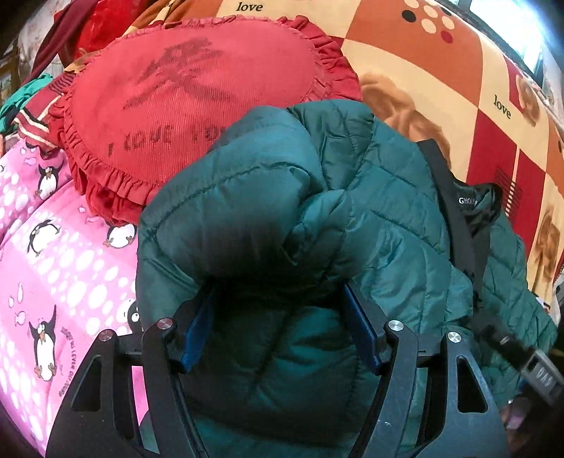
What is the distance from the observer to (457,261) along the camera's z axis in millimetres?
178

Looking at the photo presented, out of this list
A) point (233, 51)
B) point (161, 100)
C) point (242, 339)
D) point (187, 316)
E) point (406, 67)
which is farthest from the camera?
point (406, 67)

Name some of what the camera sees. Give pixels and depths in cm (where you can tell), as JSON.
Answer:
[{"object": "checked bedspread", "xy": [441, 70]}, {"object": "pink penguin blanket", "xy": [53, 264]}, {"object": "green puffer jacket", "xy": [388, 211], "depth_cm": 17.7}, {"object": "red frilled cushion", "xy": [197, 106], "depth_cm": 17.6}]

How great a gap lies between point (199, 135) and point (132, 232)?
4.46 inches

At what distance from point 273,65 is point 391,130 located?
6.30 inches

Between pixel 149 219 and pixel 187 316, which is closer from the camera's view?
pixel 187 316

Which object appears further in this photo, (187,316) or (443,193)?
(443,193)

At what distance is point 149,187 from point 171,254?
0.378 ft

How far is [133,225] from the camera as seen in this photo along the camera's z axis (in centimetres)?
18.2

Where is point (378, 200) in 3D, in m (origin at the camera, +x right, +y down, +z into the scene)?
(0.089, -0.027, 0.180)

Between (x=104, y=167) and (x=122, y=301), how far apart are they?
0.14m

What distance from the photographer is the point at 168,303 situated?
96 mm

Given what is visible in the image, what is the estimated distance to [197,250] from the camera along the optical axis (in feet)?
0.30

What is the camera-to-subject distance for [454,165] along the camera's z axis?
0.807 feet

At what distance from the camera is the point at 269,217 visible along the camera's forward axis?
88mm

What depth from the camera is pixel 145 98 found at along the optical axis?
0.16 m

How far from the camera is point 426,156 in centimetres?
21.1

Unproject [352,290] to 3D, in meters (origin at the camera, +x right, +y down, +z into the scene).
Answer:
(0.036, 0.029, 0.101)
